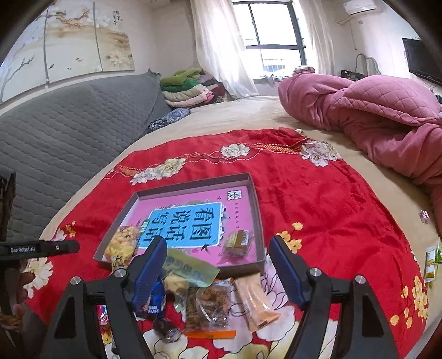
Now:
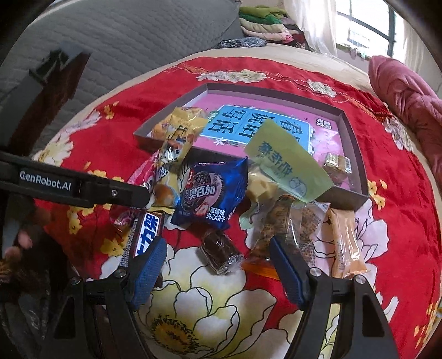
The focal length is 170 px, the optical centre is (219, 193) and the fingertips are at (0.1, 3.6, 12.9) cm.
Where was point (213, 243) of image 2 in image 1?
[157, 326]
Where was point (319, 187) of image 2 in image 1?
[210, 275]
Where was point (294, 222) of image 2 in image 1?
[203, 301]
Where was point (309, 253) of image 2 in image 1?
[220, 320]
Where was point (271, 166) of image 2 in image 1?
[179, 268]
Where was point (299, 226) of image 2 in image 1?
[209, 302]
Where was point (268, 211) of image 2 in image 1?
[186, 298]
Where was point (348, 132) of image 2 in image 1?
[253, 196]
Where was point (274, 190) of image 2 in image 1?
[185, 284]
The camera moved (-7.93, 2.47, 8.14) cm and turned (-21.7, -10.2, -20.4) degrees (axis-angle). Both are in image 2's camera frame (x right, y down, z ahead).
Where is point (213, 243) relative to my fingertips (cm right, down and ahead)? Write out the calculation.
In image 1: (157, 326)
Lens distortion: too large to triangulate
Estimated depth: about 12.7 cm
Right of the camera: about -0.4 cm
Down from the camera: about 3.9 cm
Offset = (right, down, depth) - fingertips = (-0.4, 3.9, 12.7) - (0.1, 3.6, 12.9) = (-0.5, 0.3, -0.2) cm
Between the fingers? yes
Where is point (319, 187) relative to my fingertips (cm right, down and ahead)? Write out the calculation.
In image 1: (210, 275)
Lens distortion: too large to triangulate
Estimated depth: about 12.6 cm
Right of the camera: about 8.5 cm
Down from the camera: about -0.5 cm
Offset = (right, down, depth) - fingertips = (8.5, -0.5, 12.6) - (0.1, 3.6, 12.9) = (8.4, -4.1, -0.3) cm
Between the fingers? no
